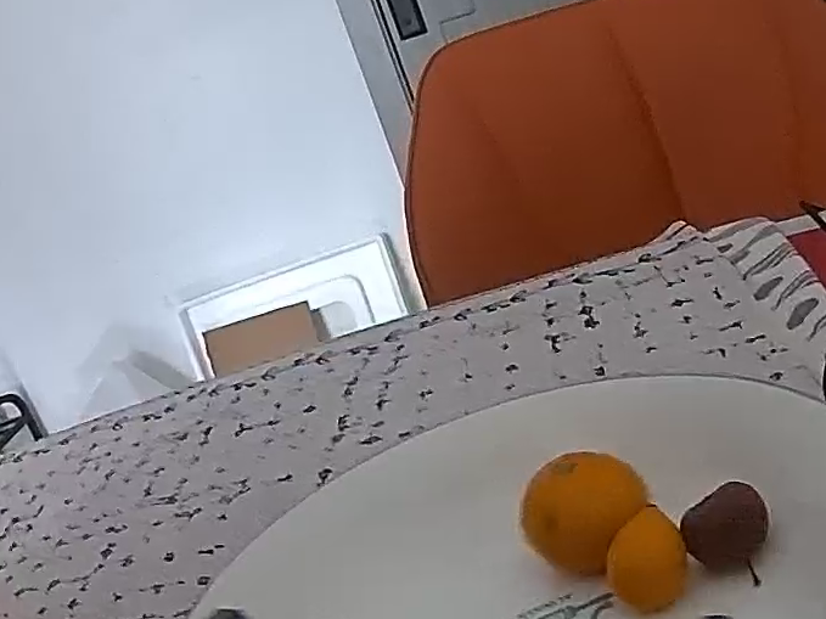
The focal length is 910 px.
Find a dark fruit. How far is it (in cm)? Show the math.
Pixel: (725, 523)
Edges: (693, 557), (765, 503)
Size in pixels = √((765 − 693)² + (557 − 503)²) = 90 px
Physical size ≈ 2.5 cm
Depth = focal length × physical size ÷ size in pixels = 910 × 2.5 ÷ 90 = 25.3 cm
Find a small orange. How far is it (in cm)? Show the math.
Pixel: (646, 560)
Edges: (620, 530), (676, 600)
Size in pixels = √((676 − 620)² + (600 − 530)²) = 90 px
Physical size ≈ 2.5 cm
Depth = focal length × physical size ÷ size in pixels = 910 × 2.5 ÷ 90 = 25.3 cm
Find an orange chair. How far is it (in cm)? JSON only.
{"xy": [674, 119], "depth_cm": 77.8}
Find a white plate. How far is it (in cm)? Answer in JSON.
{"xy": [808, 448], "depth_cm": 24.4}
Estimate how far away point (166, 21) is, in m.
1.60
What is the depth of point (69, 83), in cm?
165.0
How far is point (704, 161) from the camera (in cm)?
77.8
